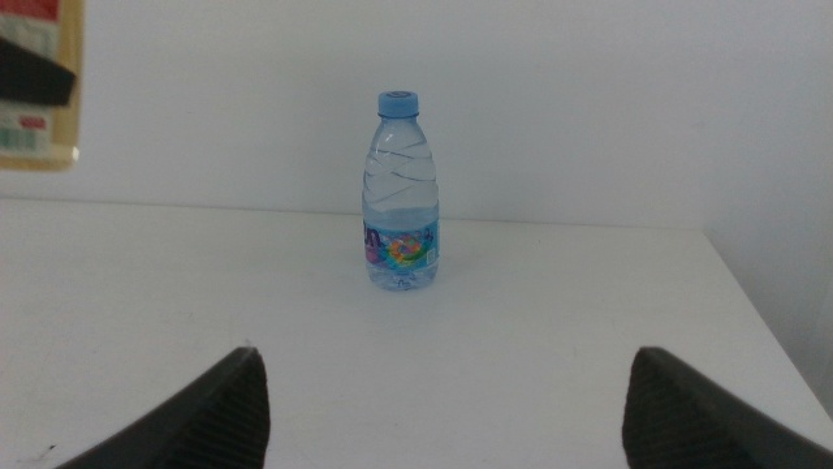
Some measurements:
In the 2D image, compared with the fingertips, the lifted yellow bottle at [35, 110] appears higher.
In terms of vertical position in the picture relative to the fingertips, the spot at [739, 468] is further down.
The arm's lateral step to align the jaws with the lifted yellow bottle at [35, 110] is 20.8 cm to the left.
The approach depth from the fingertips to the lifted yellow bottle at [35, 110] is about 21.2 cm.
